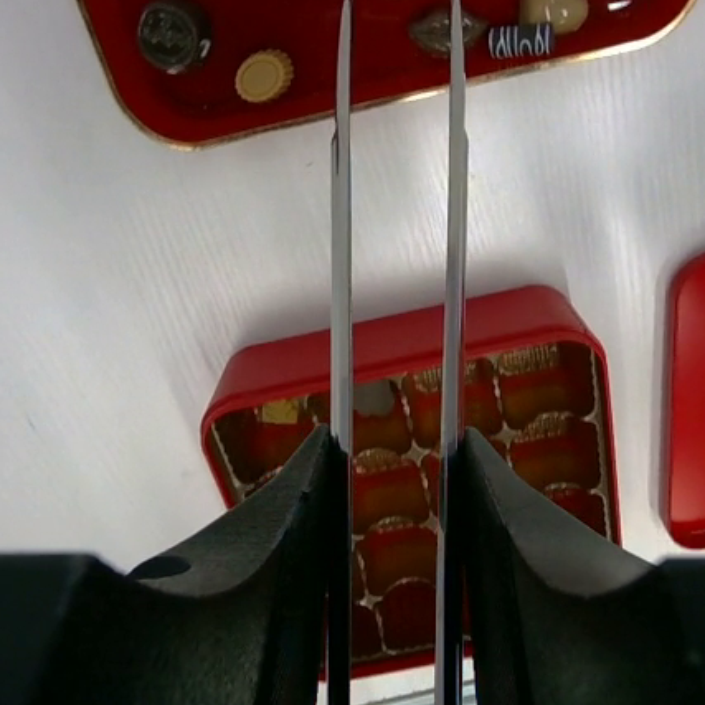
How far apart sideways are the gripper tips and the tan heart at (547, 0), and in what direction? Something like 59 mm to the right.
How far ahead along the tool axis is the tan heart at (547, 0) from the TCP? 191 mm in the pointing direction.
